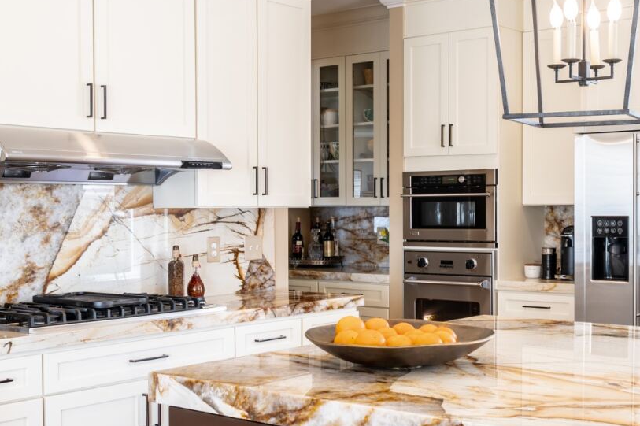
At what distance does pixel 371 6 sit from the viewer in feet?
20.0

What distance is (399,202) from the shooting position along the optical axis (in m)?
5.67

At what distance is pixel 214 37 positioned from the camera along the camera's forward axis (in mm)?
4272

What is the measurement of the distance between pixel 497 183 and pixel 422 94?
2.38 feet

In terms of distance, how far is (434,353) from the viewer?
217 centimetres

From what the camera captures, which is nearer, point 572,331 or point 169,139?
point 572,331

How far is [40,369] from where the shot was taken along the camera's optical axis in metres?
3.33

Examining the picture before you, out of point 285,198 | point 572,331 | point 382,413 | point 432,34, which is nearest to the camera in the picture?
point 382,413

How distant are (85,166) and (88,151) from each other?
13 cm

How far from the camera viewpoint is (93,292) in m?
4.08

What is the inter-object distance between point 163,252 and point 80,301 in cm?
76

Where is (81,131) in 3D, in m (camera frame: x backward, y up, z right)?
(-3.72, 0.31, -0.90)

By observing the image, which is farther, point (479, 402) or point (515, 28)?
point (515, 28)

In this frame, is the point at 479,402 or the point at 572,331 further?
the point at 572,331

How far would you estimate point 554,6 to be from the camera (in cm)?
201

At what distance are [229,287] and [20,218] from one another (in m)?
1.15

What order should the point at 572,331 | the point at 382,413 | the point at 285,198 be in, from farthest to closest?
the point at 285,198, the point at 572,331, the point at 382,413

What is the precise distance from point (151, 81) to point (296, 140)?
3.02 ft

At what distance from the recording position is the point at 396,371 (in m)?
2.25

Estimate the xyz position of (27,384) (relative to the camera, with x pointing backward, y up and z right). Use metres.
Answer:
(-3.29, -0.58, -0.99)

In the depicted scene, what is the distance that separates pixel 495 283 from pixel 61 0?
276 centimetres

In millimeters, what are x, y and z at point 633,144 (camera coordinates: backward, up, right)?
(-4677, 344, 1575)

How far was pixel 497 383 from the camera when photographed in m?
2.08
